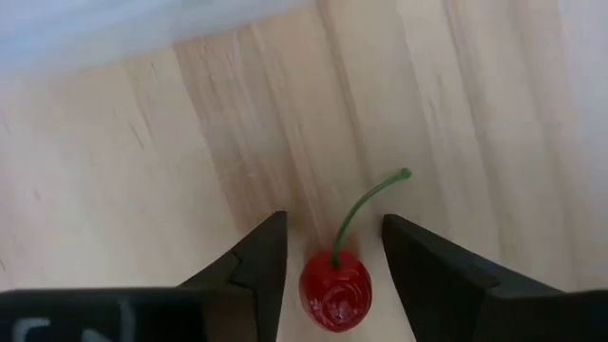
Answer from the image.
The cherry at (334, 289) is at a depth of 10 cm.
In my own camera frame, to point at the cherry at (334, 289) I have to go down.
